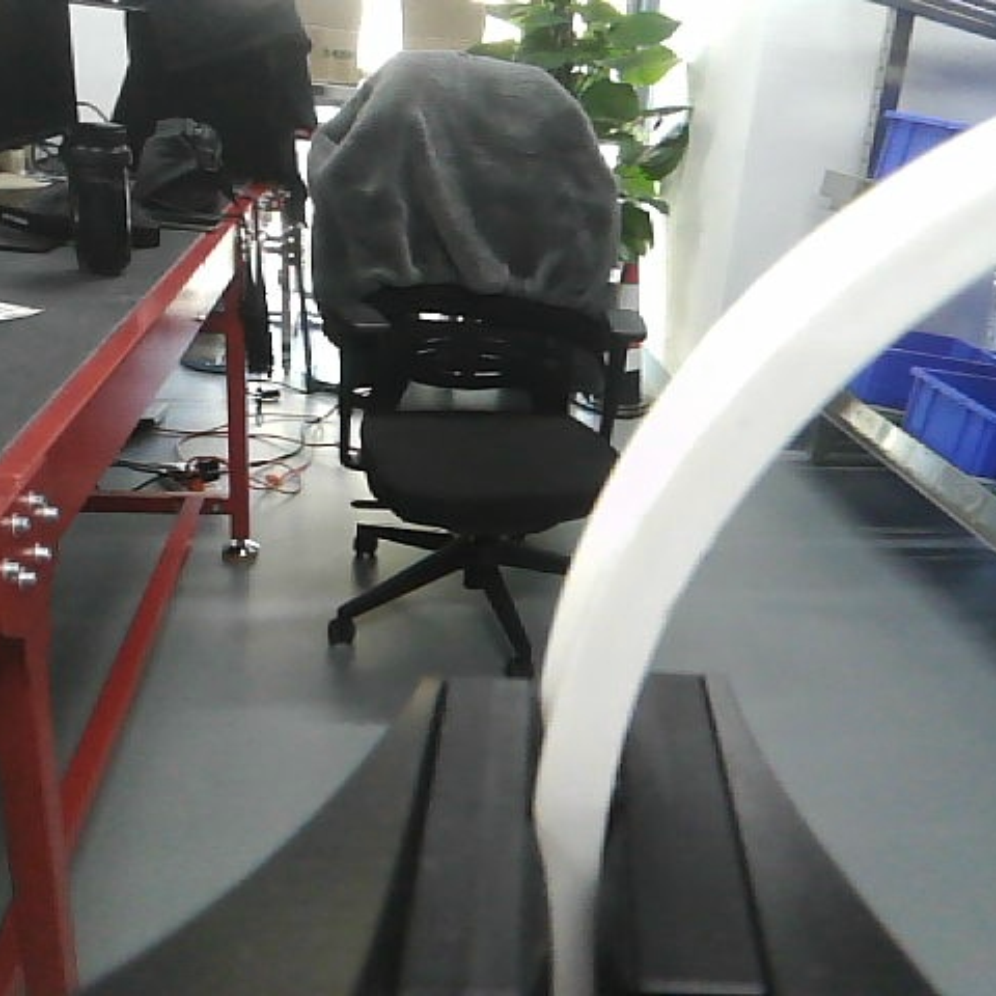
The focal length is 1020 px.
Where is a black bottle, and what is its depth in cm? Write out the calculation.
Location: (102, 198)
Opposite edges: (96, 125), (100, 274)
Span in the image = sqrt((100 - 96)^2 + (274 - 125)^2) = 149 px
Real span ≈ 20.9 cm
Depth = focal length * real span / span in the image = 1020 * 20.9 / 149 = 143.1 cm
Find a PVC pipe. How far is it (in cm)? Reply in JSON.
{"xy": [847, 301], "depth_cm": 7.7}
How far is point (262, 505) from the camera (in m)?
2.56
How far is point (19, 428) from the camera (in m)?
0.97
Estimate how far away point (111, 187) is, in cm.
146.3
